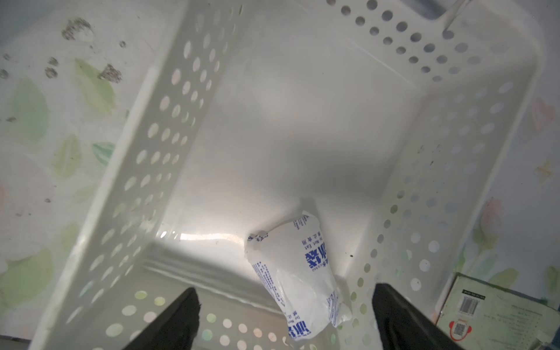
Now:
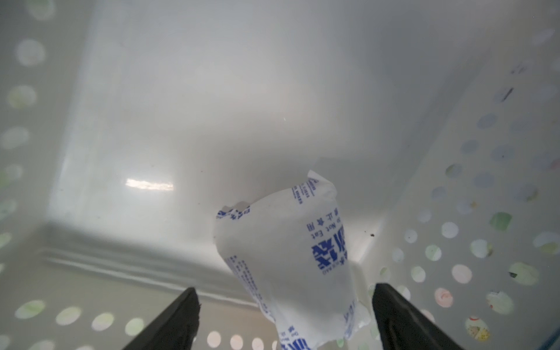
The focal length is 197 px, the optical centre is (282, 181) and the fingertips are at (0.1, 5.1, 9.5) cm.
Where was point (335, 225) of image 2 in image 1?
[319, 241]
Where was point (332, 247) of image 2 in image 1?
[317, 255]
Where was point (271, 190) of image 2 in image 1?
[280, 223]
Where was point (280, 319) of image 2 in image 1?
[288, 304]
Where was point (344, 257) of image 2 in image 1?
[325, 262]
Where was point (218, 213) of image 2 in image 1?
[248, 238]
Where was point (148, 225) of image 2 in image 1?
[206, 247]
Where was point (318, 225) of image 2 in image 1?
[308, 241]
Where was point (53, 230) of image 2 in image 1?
[153, 247]
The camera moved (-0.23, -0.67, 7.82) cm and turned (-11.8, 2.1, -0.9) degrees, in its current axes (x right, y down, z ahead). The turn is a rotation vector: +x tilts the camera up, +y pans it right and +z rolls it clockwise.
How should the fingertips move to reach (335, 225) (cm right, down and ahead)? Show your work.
Same point in image 1: (319, 241)
Lens distortion: small
Without the rotation = (319, 241) rotated by (11.8, -2.1, 0.9) degrees = (310, 199)
Disparity in y = 199 - 225 = -26 px
Pixels from centre = 199 - 181 = 18 px
Depth = (focal length × move down - pixels from centre × move ahead) / disparity = (197 × (-0.67) - 18 × 7.82) / (-26) = (-131.99 - 140.76) / (-26) = -272.75 / (-26) = 10.5 cm
Right of the camera = (x - centre x) × depth / focal length = (335 - 282) × 10.5 / 197 = 2.8 cm
Down from the camera = (y - centre y) × depth / focal length = (225 - 181) × 10.5 / 197 = 2.3 cm
From the fingertips = (right, down, depth) - fingertips = (2.8, 2.3, 10.5) - (0.1, 5.1, 9.5) = (2.7, -2.8, 1.0) cm
Between the fingers? no
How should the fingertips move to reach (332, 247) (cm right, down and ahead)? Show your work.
Same point in image 1: (317, 255)
Lens distortion: small, but non-square pixels can throw off triangulation
Depth ≈ 10.0 cm
Right of the camera ≈ 2.5 cm
Down from the camera ≈ 3.1 cm
From the fingertips = (right, down, depth) - fingertips = (2.5, 3.1, 10.0) - (0.1, 5.1, 9.5) = (2.4, -2.0, 0.5) cm
Between the fingers? maybe
